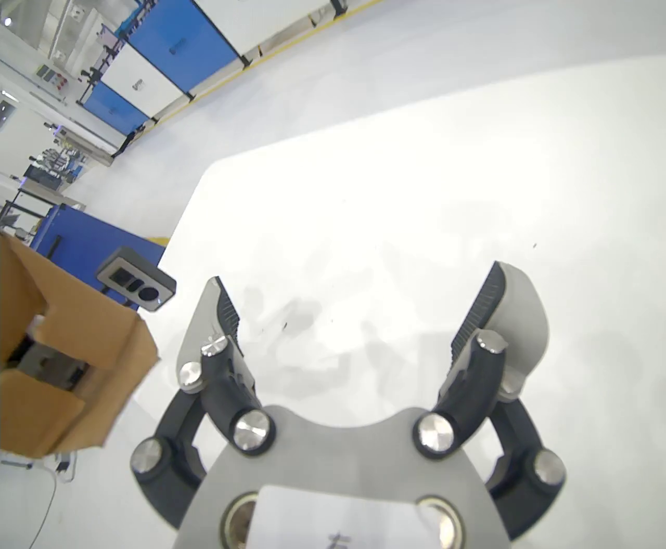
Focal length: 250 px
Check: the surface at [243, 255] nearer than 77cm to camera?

yes

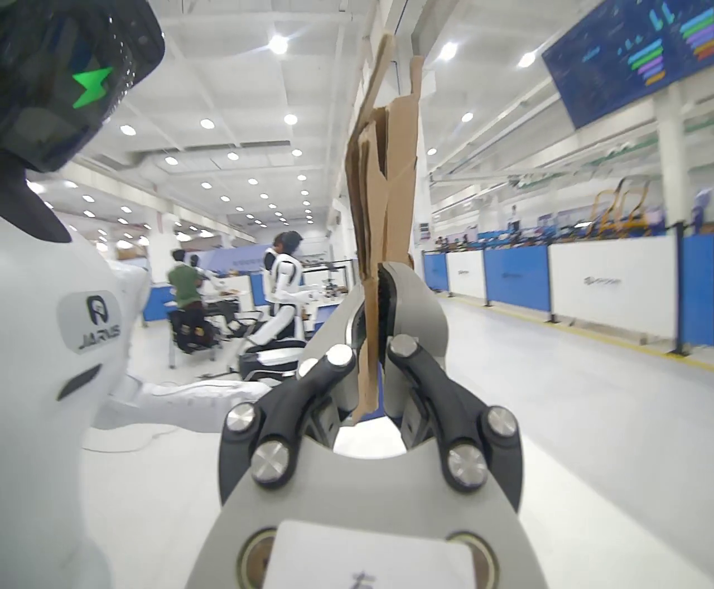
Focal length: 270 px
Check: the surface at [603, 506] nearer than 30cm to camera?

no

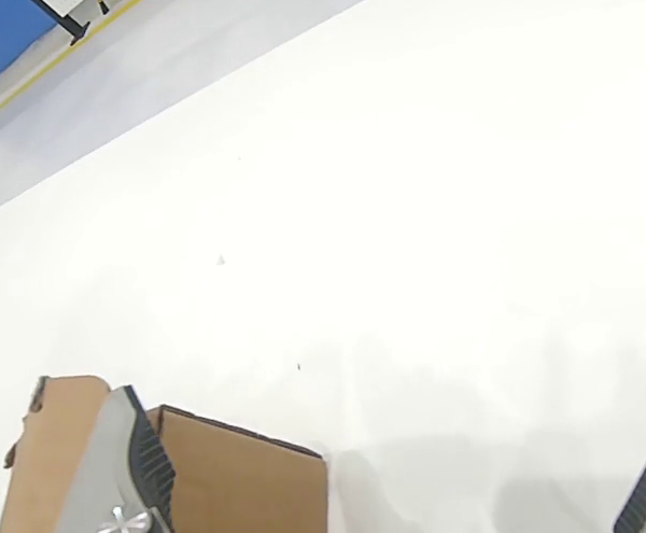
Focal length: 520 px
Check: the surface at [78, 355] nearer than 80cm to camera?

yes

